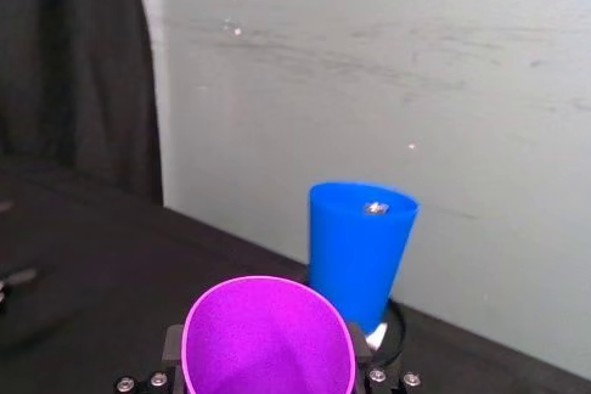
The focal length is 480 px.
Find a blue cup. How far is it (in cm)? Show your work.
Location: (360, 247)
Opposite edges: (309, 248), (396, 272)
Apparent size = √((396 − 309)² + (272 − 248)²) = 90 px
Actual size ≈ 5.0 cm
Distance = focal length × actual size / apparent size = 480 × 5.0 / 90 = 26.7 cm
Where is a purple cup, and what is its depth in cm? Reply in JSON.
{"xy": [266, 362], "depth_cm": 17.1}
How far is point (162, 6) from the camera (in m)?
0.904
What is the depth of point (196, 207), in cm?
106.6
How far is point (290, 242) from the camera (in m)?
0.930
